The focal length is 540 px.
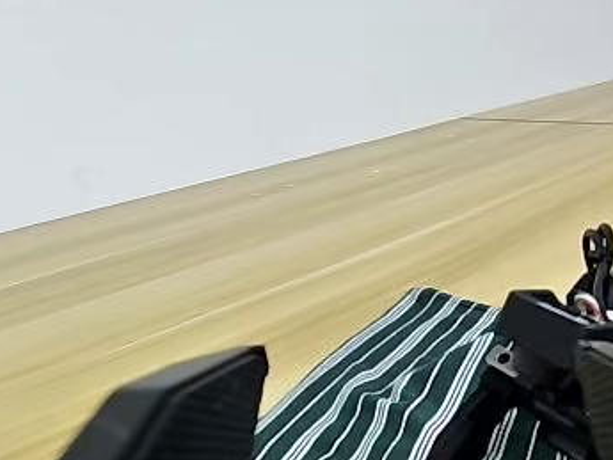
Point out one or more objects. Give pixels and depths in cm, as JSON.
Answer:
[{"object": "grey wall", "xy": [240, 7], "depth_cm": 75.0}]

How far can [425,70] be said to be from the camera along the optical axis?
2.876 feet

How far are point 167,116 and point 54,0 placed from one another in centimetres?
15.3

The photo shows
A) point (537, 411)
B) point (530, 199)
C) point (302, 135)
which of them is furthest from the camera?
point (302, 135)

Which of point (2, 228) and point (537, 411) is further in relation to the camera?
point (2, 228)

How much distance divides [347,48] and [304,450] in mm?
669

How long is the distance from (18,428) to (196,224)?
13.17 inches

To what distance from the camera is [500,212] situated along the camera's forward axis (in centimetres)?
53.9

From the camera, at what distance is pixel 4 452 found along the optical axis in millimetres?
314

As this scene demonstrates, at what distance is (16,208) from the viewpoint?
0.69 metres

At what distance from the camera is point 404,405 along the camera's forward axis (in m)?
0.28

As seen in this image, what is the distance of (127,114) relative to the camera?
0.72m

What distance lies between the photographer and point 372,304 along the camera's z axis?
398 mm

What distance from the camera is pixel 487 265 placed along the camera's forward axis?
0.43 meters

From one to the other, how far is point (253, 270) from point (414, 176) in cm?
29.7

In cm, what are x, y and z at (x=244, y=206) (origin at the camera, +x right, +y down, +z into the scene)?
(-7.3, -2.5, 68.0)

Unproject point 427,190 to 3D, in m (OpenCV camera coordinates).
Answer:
(0.141, -0.045, 0.633)

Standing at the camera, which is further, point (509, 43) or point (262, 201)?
point (509, 43)
